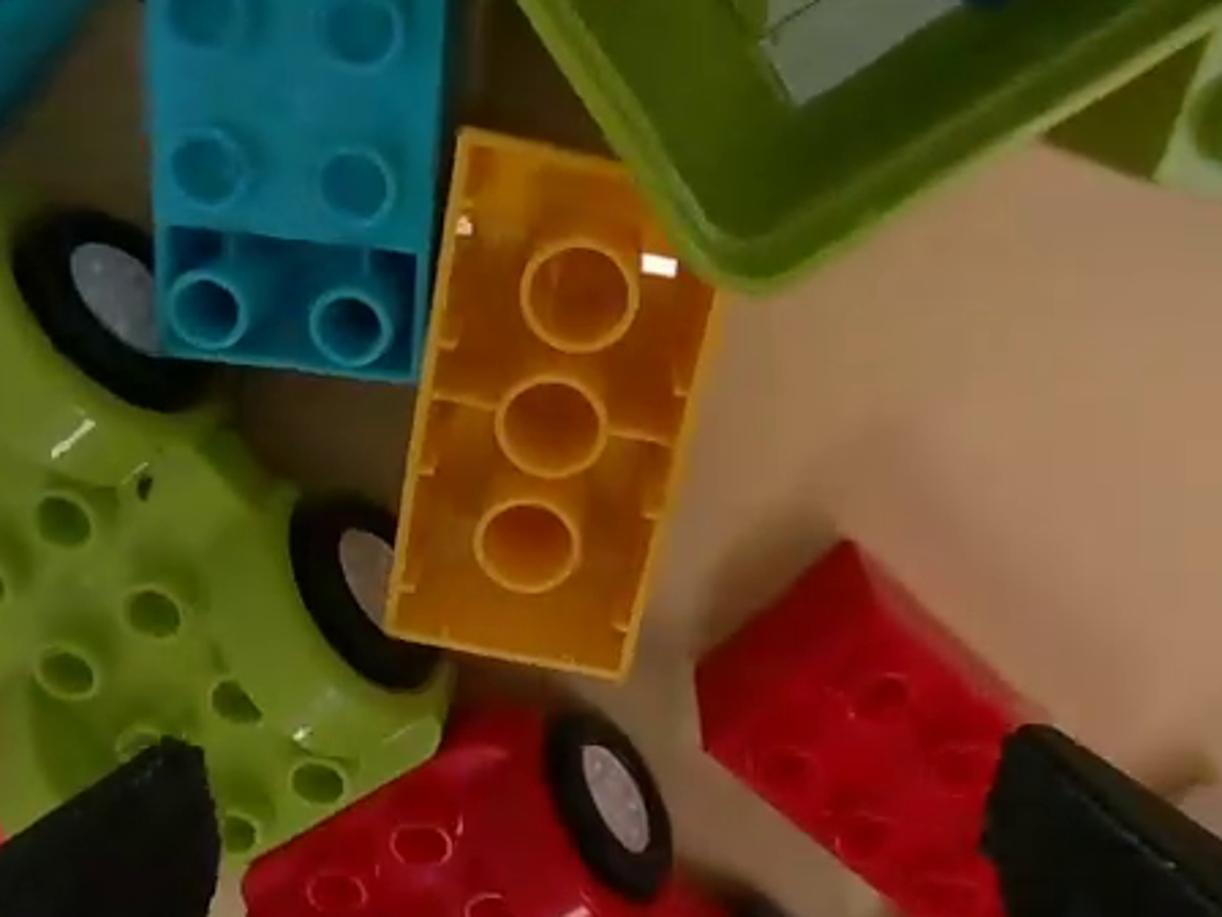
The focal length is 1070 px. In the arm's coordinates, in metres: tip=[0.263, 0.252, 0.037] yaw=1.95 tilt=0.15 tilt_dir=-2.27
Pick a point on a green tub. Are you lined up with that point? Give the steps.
Green tub: pixel (766, 208)
Where the gripper would land: (625, 576)
Offset right in the picture ≈ 0.014 m
Offset up in the picture ≈ 0.048 m
Picture right, in the arm's axes = (cos(yaw), sin(yaw)) = (cos(1.95), sin(1.95)) = (-0.370, 0.929)
Picture up, in the arm's axes = (-sin(yaw), cos(yaw)) = (-0.929, -0.370)
Move = offset right · picture right + offset up · picture up = 0.014 · (-0.370, 0.929) + 0.048 · (-0.929, -0.370) = (-0.050, -0.005) m
Goal = tip + move = (0.263, 0.252) + (-0.050, -0.005) = (0.213, 0.247) m
Distance to move = √((-0.050)² + (-0.005)²) = 0.050 m
Lined up (within 0.02 m)? 0.050 ≥ 0.02, so no
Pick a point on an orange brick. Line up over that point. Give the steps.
Orange brick: pixel (551, 406)
Where the gripper would land: (625, 576)
Offset right in the picture ≈ -0.010 m
Offset up in the picture ≈ 0.021 m
Picture right, in the arm's axes = (cos(yaw), sin(yaw)) = (cos(1.95), sin(1.95)) = (-0.370, 0.929)
Picture up, in the arm's axes = (-sin(yaw), cos(yaw)) = (-0.929, -0.370)
Move = offset right · picture right + offset up · picture up = -0.010 · (-0.370, 0.929) + 0.021 · (-0.929, -0.370) = (-0.016, -0.017) m
Goal = tip + move = (0.263, 0.252) + (-0.016, -0.017) = (0.247, 0.235) m
Distance to move = √((-0.016)² + (-0.017)²) = 0.023 m
Lined up before the move (within 0.02 m)? 0.023 ≥ 0.02, so no
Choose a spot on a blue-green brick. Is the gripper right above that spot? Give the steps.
Blue-green brick: pixel (295, 72)
Where the gripper would land: (625, 576)
Offset right in the picture ≈ -0.036 m
Offset up in the picture ≈ 0.061 m
Picture right, in the arm's axes = (cos(yaw), sin(yaw)) = (cos(1.95), sin(1.95)) = (-0.370, 0.929)
Picture up, in the arm's axes = (-sin(yaw), cos(yaw)) = (-0.929, -0.370)
Move = offset right · picture right + offset up · picture up = -0.036 · (-0.370, 0.929) + 0.061 · (-0.929, -0.370) = (-0.043, -0.056) m
Goal = tip + move = (0.263, 0.252) + (-0.043, -0.056) = (0.220, 0.196) m
Distance to move = √((-0.043)² + (-0.056)²) = 0.071 m
Lined up (within 0.02 m)? 0.071 ≥ 0.02, so no
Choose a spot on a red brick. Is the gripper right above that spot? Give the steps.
Red brick: pixel (864, 746)
Where the gripper would land: (625, 576)
Offset right in the picture ≈ 0.033 m
Offset up in the picture ≈ -0.030 m
Picture right, in the arm's axes = (cos(yaw), sin(yaw)) = (cos(1.95), sin(1.95)) = (-0.370, 0.929)
Picture up, in the arm's axes = (-sin(yaw), cos(yaw)) = (-0.929, -0.370)
Move = offset right · picture right + offset up · picture up = 0.033 · (-0.370, 0.929) + (-0.030) · (-0.929, -0.370) = (0.016, 0.042) m
Goal = tip + move = (0.263, 0.252) + (0.016, 0.042) = (0.279, 0.294) m
Distance to move = √(0.016² + 0.042²) = 0.045 m
Lined up (within 0.02 m)? 0.045 ≥ 0.02, so no
